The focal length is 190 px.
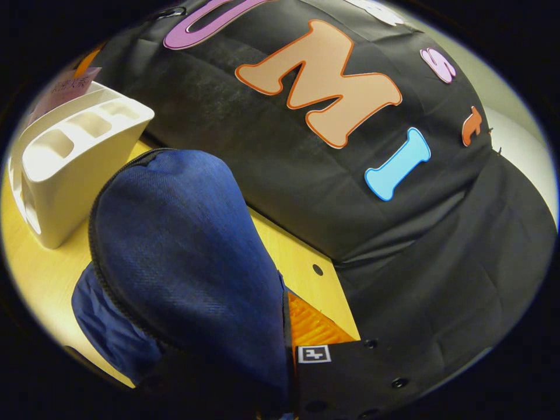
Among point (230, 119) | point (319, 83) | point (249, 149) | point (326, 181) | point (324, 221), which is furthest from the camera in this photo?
point (324, 221)

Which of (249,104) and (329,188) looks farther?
(329,188)

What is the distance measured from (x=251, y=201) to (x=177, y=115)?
365mm

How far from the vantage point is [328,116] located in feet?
1.365

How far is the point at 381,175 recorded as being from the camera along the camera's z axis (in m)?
0.544

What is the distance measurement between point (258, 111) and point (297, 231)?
0.459 meters

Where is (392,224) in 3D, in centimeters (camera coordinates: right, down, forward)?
(46.6, 6.4, 67.8)

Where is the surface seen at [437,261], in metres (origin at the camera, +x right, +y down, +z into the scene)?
(0.766, 0.277, 0.643)

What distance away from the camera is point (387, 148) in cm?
48.6

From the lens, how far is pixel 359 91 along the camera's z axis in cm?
35.9

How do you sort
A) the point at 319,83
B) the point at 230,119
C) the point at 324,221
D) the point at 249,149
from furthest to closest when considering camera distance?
the point at 324,221
the point at 249,149
the point at 230,119
the point at 319,83

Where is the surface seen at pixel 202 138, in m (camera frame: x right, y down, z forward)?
(-0.205, -0.214, 0.435)

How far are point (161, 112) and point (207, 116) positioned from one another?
0.456ft

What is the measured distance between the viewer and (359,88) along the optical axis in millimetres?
353

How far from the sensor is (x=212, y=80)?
0.331 metres

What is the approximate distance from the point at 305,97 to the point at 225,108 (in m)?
0.196

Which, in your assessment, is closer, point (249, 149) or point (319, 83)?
point (319, 83)

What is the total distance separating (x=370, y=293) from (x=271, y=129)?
975 millimetres

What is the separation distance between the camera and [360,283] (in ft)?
2.895

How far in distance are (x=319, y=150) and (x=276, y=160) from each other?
0.123 m

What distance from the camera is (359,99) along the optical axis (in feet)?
1.236

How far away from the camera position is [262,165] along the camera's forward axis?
1.640 ft
